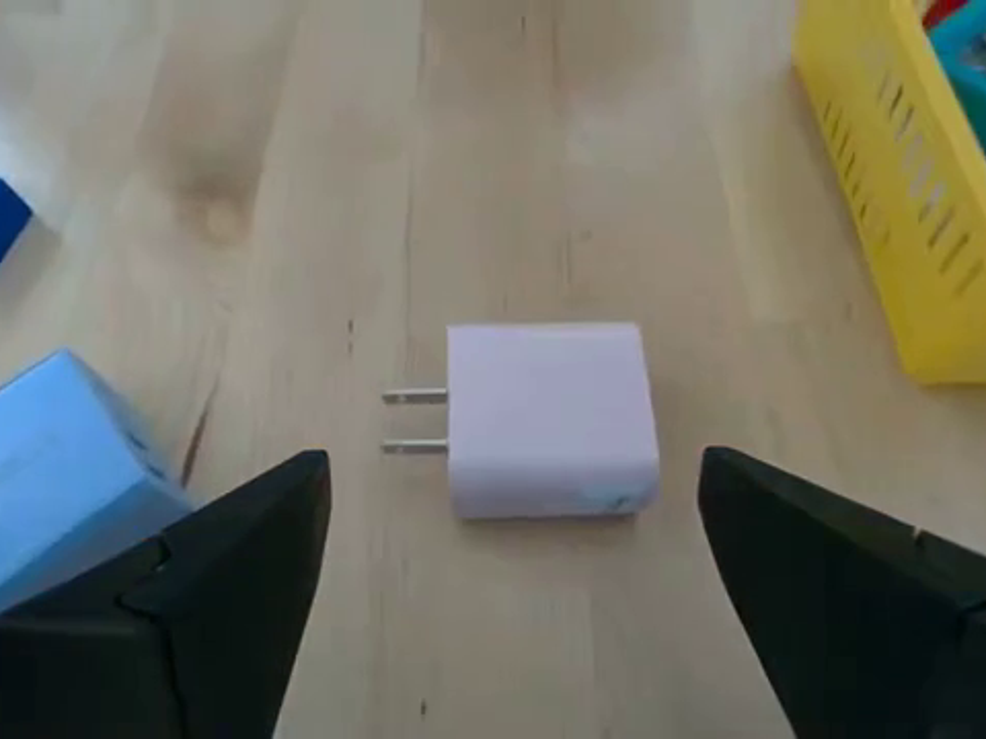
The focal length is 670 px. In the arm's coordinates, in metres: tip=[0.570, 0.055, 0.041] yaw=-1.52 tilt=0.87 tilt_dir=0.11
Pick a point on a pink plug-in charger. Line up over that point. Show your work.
Pink plug-in charger: pixel (549, 417)
Going straight down, the gripper lands at: (521, 547)
Offset right in the image ~ 0.006 m
Offset up in the image ~ 0.020 m
Image right, in the arm's axes = (cos(yaw), sin(yaw)) = (cos(-1.52), sin(-1.52)) = (0.051, -0.999)
Image up, in the arm's axes = (-sin(yaw), cos(yaw)) = (0.999, 0.051)
Move = offset right * image right + offset up * image up = 0.006 * (0.051, -0.999) + 0.020 * (0.999, 0.051) = (0.020, -0.005) m
Target = tip + move = (0.570, 0.055) + (0.020, -0.005) = (0.590, 0.050) m
Distance to move = sqrt(0.020**2 + (-0.005)**2) = 0.021 m
Lined up to begin with (within 0.02 m)? 0.021 >= 0.02, so no
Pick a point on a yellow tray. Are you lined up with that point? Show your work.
Yellow tray: pixel (925, 226)
Going straight down, the gripper lands at: (521, 547)
Offset right in the image ~ 0.093 m
Offset up in the image ~ 0.062 m
Image right, in the arm's axes = (cos(yaw), sin(yaw)) = (cos(-1.52), sin(-1.52)) = (0.051, -0.999)
Image up, in the arm's axes = (-sin(yaw), cos(yaw)) = (0.999, 0.051)
Move = offset right * image right + offset up * image up = 0.093 * (0.051, -0.999) + 0.062 * (0.999, 0.051) = (0.067, -0.090) m
Target = tip + move = (0.570, 0.055) + (0.067, -0.090) = (0.637, -0.035) m
Distance to move = sqrt(0.067**2 + (-0.090)**2) = 0.112 m
Lined up (within 0.02 m)? 0.112 >= 0.02, so no
